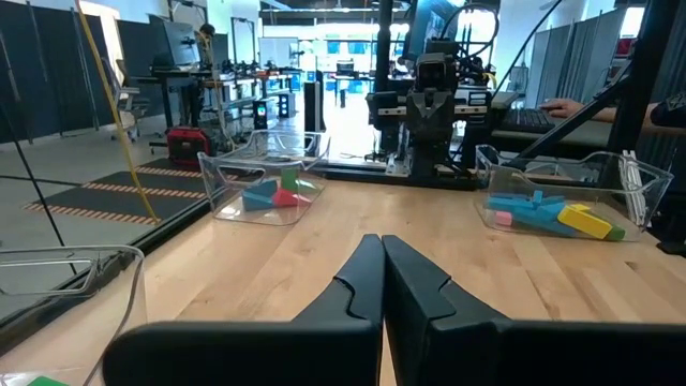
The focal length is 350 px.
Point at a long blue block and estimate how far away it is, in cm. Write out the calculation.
Position in the image: (255, 203)
Edges: (242, 200), (271, 200)
Apparent size = 271 - 242 = 29 px
Actual size ≈ 5.0 cm
Distance = focal length * actual size / apparent size = 350 * 5.0 / 29 = 60.3 cm
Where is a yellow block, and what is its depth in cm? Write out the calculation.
Position in the image: (575, 218)
Edges: (563, 210), (609, 230)
Apparent size = sqrt((609 - 563)^2 + (230 - 210)^2) = 50 px
Actual size ≈ 7.5 cm
Distance = focal length * actual size / apparent size = 350 * 7.5 / 50 = 52.5 cm
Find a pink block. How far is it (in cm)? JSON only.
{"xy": [504, 216], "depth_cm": 56.9}
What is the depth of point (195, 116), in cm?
440.9
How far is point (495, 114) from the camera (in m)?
1.063
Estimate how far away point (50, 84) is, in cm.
423.9
